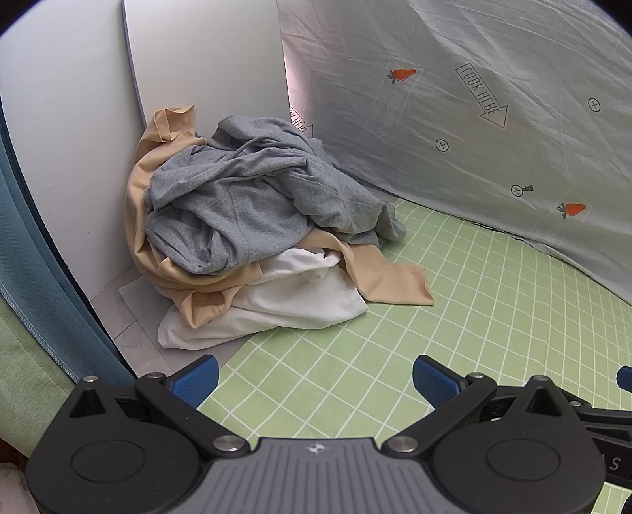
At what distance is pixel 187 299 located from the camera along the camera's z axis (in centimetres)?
35.2

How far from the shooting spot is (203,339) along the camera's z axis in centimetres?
39.0

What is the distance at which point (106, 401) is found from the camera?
0.067 metres

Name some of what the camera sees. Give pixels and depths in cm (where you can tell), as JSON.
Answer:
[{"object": "green checked sheet", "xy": [454, 316], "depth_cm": 40.8}, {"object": "blue curtain", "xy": [36, 277]}, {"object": "grey garment", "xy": [245, 206], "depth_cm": 35.7}]

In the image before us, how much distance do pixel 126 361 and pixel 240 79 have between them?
61.1cm

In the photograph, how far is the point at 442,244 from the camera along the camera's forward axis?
0.536 m

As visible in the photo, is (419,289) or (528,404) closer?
(528,404)

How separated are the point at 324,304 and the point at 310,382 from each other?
0.109 m

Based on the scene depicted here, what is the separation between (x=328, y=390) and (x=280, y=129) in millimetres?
391

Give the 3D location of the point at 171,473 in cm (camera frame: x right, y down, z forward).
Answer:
(-2.9, 3.8, 4.5)

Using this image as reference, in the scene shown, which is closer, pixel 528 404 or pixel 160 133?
pixel 528 404

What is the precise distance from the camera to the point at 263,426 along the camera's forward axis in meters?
0.308

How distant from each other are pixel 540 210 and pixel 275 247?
0.559 meters

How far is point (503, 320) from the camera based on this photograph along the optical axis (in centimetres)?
39.5

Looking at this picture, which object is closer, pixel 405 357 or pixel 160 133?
pixel 405 357

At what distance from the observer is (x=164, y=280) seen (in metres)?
0.360

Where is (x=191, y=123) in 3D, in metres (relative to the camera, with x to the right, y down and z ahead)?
(-0.243, -0.321, 0.483)

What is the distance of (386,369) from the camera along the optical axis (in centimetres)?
35.5
